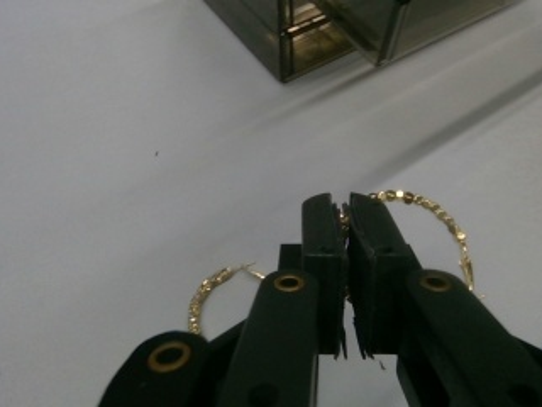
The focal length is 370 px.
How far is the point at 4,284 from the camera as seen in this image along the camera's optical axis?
0.607ft

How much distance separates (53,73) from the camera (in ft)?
0.840

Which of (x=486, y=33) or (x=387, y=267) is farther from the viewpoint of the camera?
(x=486, y=33)

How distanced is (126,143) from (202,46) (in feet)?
0.304

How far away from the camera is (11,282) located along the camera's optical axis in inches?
7.29

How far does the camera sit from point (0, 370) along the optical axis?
6.52 inches

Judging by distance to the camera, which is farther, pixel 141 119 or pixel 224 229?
pixel 141 119

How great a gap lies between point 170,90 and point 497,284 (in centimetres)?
22.0

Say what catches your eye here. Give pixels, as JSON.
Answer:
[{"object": "gold beaded hoop earring", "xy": [439, 223]}]

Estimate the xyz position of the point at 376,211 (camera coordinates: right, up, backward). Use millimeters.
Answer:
(28, -2, -95)

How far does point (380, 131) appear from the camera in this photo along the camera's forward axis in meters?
0.219

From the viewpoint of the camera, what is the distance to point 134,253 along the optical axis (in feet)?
0.619

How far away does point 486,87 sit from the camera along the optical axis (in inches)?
9.17

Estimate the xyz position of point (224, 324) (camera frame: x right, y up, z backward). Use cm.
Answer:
(-2.1, -5.5, -16.8)

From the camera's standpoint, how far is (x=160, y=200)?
0.203 meters

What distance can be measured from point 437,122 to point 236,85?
0.131 meters

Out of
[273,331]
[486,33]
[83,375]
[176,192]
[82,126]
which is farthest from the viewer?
[486,33]
